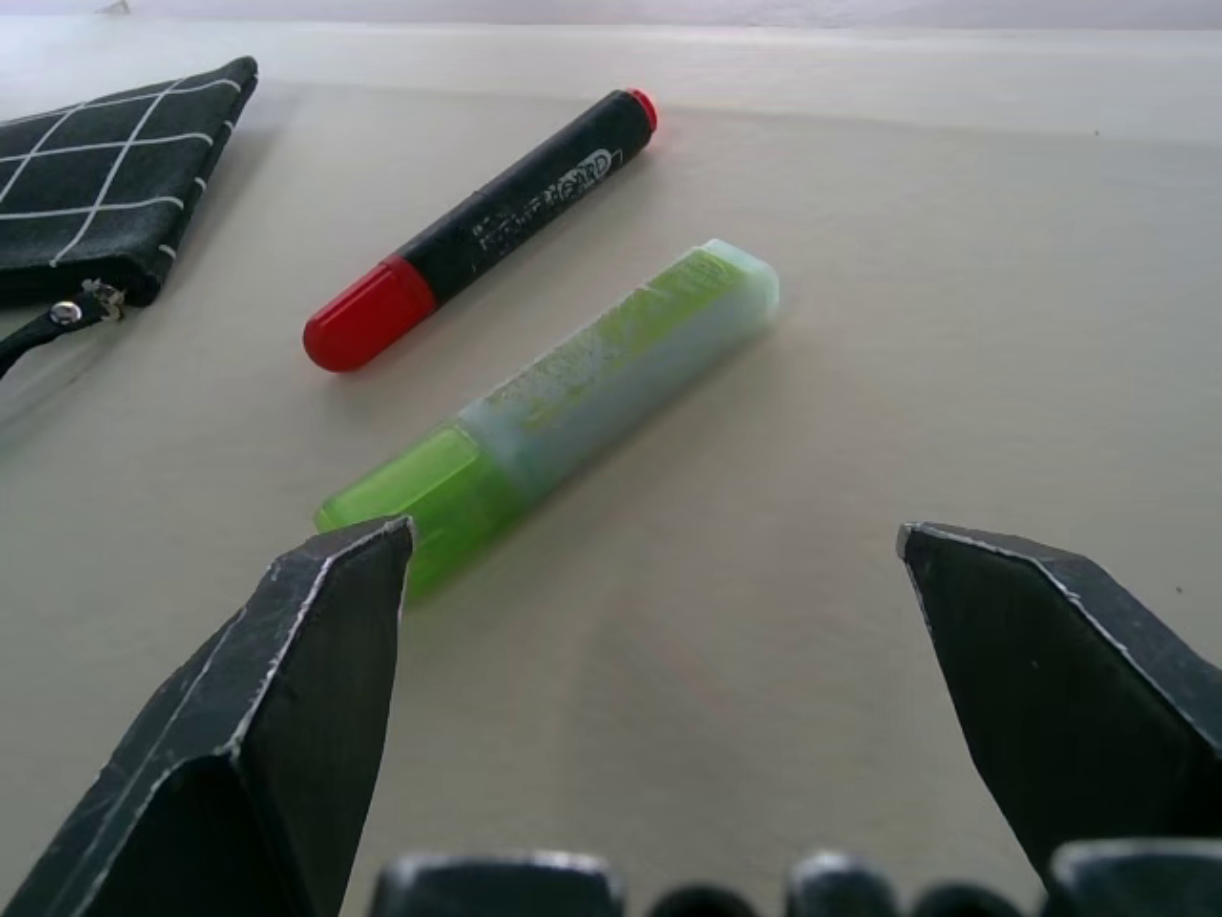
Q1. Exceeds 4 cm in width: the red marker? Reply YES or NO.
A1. NO

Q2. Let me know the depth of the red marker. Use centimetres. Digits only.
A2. 19.5

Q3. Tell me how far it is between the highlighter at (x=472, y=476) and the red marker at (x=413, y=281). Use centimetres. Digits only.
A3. 7.1

